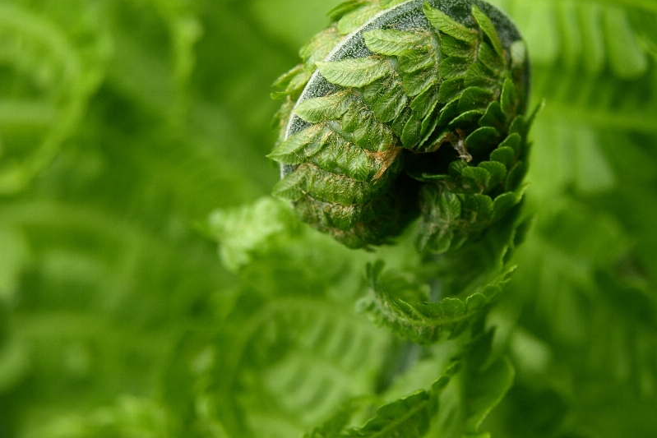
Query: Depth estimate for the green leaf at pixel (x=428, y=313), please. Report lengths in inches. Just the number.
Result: 6.3
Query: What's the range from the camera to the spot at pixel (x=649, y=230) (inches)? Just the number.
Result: 9.0
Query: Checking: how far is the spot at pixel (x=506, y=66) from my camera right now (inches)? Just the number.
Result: 6.7
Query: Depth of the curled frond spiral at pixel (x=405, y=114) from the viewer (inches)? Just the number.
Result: 6.3
